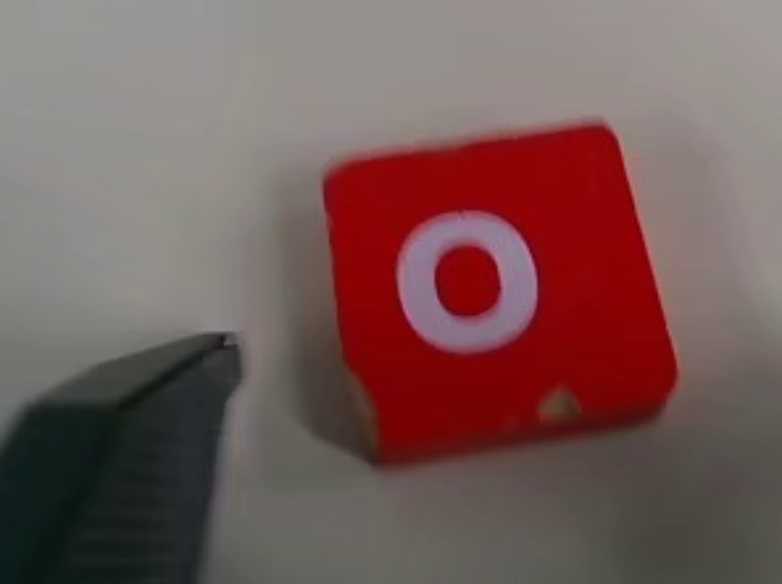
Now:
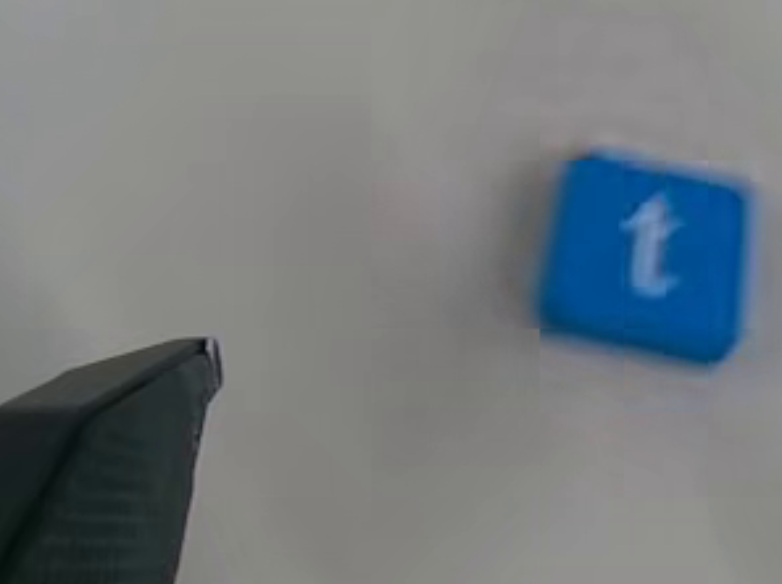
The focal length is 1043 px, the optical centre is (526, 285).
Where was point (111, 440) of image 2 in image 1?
on the gripper
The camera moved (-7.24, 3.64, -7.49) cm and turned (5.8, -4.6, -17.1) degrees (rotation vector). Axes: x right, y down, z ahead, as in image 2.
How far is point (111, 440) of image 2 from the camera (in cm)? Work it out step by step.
Match in image 1: it moves with the camera, so can't triangulate
Estimated depth ~ 7.8 cm
